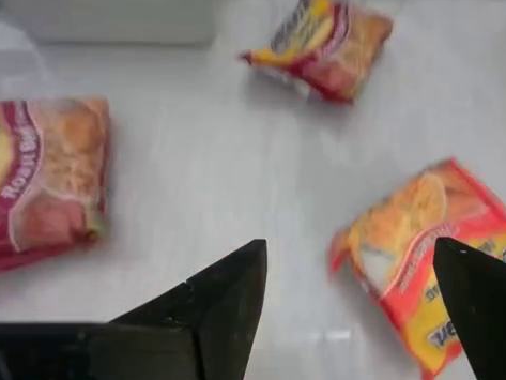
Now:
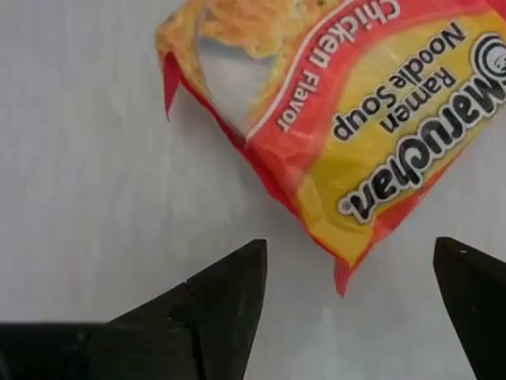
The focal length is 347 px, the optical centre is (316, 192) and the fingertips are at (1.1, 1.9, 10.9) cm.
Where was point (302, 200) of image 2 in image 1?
[408, 331]
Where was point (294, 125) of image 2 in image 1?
[406, 290]
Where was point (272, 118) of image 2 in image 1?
[395, 285]
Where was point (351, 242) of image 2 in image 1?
[434, 359]
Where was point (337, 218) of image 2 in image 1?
[427, 344]
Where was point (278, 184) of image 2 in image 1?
[396, 321]
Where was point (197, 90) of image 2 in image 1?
[360, 269]
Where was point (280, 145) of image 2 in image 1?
[399, 300]
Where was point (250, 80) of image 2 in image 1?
[385, 266]
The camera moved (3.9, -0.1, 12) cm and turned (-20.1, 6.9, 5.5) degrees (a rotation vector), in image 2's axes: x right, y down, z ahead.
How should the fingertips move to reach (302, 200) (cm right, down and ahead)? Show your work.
In image 1: (408, 331)
Lens distortion: small
Corrected for the turn = (408, 331) rotated by (20.1, -6.9, -5.5) degrees = (366, 194)
Parallax in x = 366 - 302 = 64 px
Pixels from centre = 366 - 316 = 50 px
Depth = (focal length × move right - pixels from centre × move ahead) / parallax = (347 × 3.9 - 50 × 12) / 64 = (1353.3 - 600) / 64 = 753.3 / 64 = 11.8 cm
Right of the camera = (x - centre x) × depth / focal length = (302 - 316) × 11.8 / 347 = -0.5 cm
Down from the camera = (y - centre y) × depth / focal length = (200 - 192) × 11.8 / 347 = 0.3 cm
Offset = (right, down, depth) - fingertips = (-0.5, 0.3, 11.8) - (1.1, 1.9, 10.9) = (-1.6, -1.6, 0.9) cm
Between the fingers? maybe
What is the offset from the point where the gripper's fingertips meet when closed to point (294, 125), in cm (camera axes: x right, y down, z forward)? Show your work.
In image 1: (406, 290)
Lens distortion: small
Corrected for the turn = (406, 290) rotated by (20.1, -6.9, -5.5) degrees = (363, 158)
Parallax in x = 363 - 294 = 69 px
Pixels from centre = 363 - 316 = 47 px
Depth = (focal length × move right - pixels from centre × move ahead) / parallax = (347 × 3.9 - 47 × 12) / 69 = (1353.3 - 564) / 69 = 789.3 / 69 = 11.4 cm
Right of the camera = (x - centre x) × depth / focal length = (294 - 316) × 11.4 / 347 = -0.7 cm
Down from the camera = (y - centre y) × depth / focal length = (125 - 192) × 11.4 / 347 = -2.2 cm
Offset = (right, down, depth) - fingertips = (-0.7, -2.2, 11.4) - (1.1, 1.9, 10.9) = (-1.8, -4.1, 0.5) cm
Between the fingers? no
